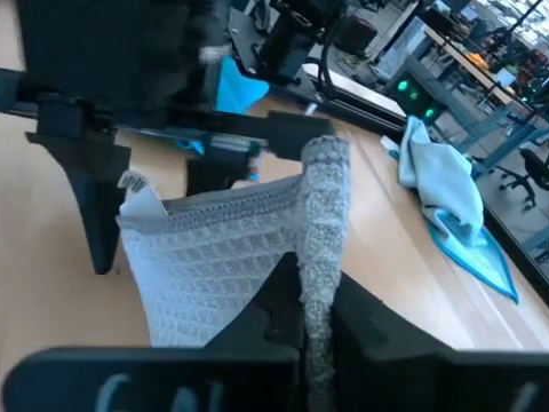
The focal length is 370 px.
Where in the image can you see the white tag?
(137,188)

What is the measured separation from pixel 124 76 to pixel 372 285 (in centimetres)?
27.7

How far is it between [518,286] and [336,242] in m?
0.538

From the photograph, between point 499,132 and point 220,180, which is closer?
point 220,180

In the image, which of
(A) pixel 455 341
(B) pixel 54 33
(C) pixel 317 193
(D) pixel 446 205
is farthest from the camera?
(D) pixel 446 205

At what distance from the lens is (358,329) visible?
62 millimetres

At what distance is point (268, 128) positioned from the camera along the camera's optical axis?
0.169 meters

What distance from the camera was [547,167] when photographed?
3.615 m

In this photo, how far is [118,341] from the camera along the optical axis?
18.8 cm

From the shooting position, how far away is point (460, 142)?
10.561ft

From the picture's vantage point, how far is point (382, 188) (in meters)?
0.487

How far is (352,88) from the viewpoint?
2.364 ft

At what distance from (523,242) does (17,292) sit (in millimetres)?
3536

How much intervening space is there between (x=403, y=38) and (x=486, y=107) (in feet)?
4.705

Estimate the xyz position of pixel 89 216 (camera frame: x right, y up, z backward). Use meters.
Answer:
(-0.093, -0.005, -0.185)

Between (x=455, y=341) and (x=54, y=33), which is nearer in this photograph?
(x=54, y=33)

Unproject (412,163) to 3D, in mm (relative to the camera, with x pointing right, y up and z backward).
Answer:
(205, 64, -556)

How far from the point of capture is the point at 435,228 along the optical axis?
473 millimetres
